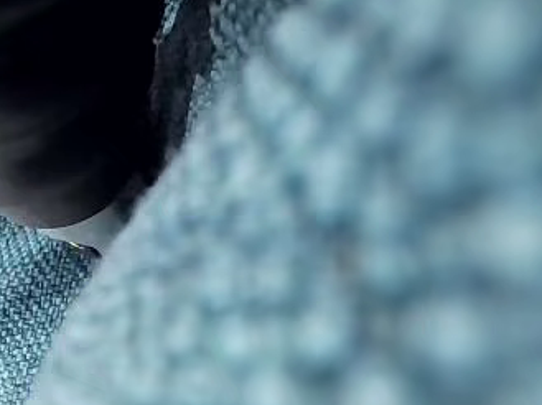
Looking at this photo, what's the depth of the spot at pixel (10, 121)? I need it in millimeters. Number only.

58

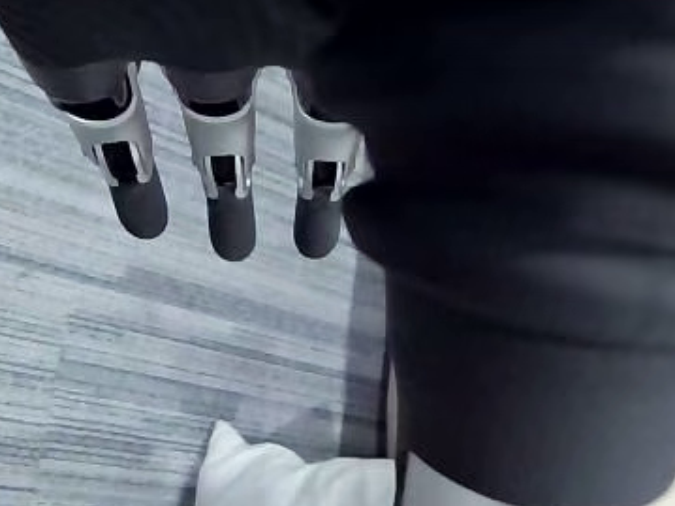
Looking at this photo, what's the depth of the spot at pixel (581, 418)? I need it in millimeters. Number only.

61

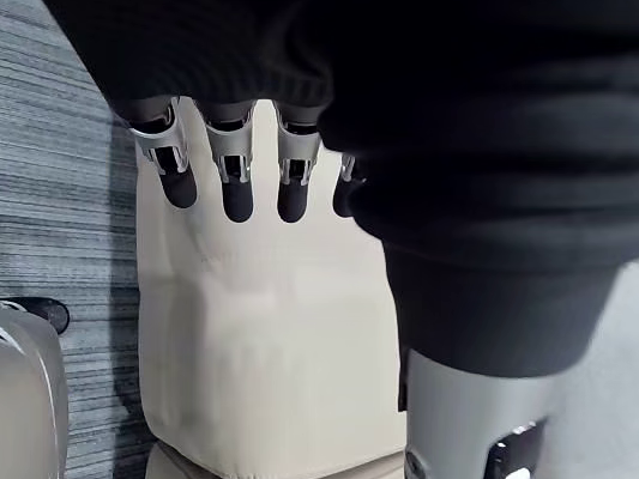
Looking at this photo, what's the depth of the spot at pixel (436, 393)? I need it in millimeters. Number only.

72

